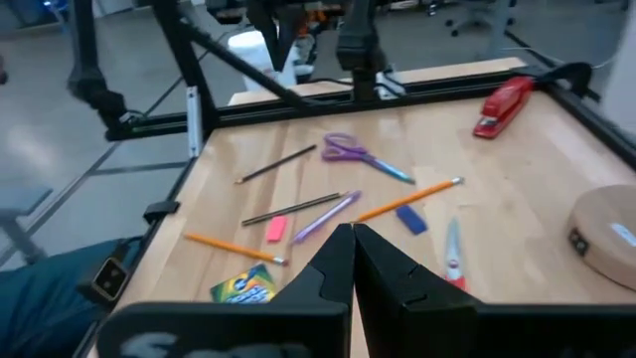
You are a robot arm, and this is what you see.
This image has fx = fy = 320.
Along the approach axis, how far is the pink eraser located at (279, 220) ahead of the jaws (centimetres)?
About 33.7 centimetres, forward only.
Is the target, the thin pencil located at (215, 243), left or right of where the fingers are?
left
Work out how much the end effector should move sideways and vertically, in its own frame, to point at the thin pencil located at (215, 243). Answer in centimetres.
Move 16.4 centimetres left and 19.5 centimetres down.
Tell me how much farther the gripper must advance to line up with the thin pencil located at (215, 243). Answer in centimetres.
Approximately 31.1 centimetres.
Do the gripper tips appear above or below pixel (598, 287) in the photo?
In the photo, the gripper tips are above pixel (598, 287).
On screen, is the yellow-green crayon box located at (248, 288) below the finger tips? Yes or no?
Yes.
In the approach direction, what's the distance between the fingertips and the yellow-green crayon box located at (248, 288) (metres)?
0.212 metres along the approach axis.
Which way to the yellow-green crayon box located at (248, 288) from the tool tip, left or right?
My answer: left.
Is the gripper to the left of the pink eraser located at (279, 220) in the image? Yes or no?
no
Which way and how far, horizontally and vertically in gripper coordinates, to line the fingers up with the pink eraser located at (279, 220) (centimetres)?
Go 7.2 centimetres left and 17.1 centimetres down.
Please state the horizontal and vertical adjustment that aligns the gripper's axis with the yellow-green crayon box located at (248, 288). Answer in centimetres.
You'd move 9.4 centimetres left and 19.6 centimetres down.
